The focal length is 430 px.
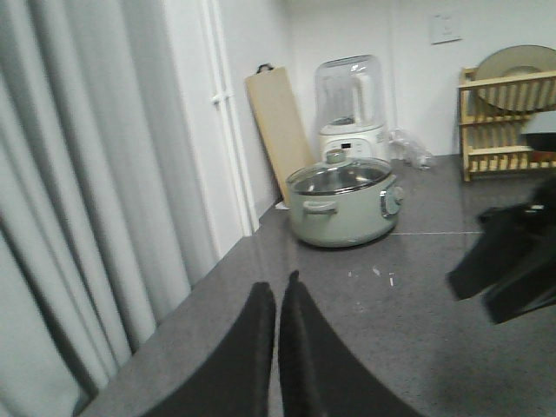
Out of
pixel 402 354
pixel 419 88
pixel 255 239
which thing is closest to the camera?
pixel 402 354

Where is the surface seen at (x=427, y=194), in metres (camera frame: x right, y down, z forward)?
(0.385, 0.007, 1.108)

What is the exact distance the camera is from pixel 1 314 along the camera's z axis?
0.534 meters

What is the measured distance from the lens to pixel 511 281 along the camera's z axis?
0.310m

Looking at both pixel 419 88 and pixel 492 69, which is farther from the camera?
pixel 419 88

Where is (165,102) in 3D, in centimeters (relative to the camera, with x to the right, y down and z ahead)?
(-21.8, -17.1, 83.0)

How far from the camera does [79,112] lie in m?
0.639

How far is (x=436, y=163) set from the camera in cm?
131.9

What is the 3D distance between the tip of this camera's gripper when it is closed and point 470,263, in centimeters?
28.9

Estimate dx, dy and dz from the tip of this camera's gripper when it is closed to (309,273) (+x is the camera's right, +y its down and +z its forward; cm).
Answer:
(6.1, 12.6, 71.8)

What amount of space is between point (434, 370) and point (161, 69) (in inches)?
26.80

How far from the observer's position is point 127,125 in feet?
2.430

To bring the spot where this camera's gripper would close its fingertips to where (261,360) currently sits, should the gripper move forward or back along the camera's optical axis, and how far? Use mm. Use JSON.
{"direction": "back", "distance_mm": 41}

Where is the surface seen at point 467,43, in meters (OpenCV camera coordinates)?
(0.552, -0.430, 1.262)

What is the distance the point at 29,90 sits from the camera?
1.891ft

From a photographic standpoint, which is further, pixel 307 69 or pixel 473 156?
pixel 307 69

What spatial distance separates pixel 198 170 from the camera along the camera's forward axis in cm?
91.0

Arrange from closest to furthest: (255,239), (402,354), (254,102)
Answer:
(402,354) → (255,239) → (254,102)

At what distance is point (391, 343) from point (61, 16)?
0.660 metres

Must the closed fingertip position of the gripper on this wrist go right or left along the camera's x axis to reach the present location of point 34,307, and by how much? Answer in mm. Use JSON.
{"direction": "left", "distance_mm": 322}

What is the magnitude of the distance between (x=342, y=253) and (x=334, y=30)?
2.606 ft

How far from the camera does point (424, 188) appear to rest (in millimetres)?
1152

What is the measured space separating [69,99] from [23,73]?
2.80 inches

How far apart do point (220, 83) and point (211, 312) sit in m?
0.499

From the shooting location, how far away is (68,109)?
63.2cm

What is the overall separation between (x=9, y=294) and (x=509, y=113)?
1124mm

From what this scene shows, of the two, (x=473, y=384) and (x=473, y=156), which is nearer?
(x=473, y=384)
